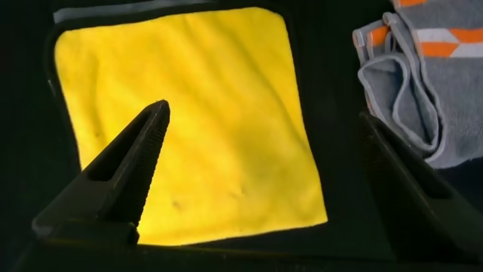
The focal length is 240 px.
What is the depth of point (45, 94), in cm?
28.1
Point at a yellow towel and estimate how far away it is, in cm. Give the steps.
Pixel: (207, 60)
Opposite edges: (172, 15), (206, 240)
Size in the image = √((206 - 172)² + (240 - 15)²) = 228 px
Real size ≈ 26.5 cm
Distance from the camera = focal length · real size / size in the image = 240 · 26.5 / 228 = 27.9 cm
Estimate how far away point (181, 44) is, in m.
0.28
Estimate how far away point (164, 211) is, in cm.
28.8
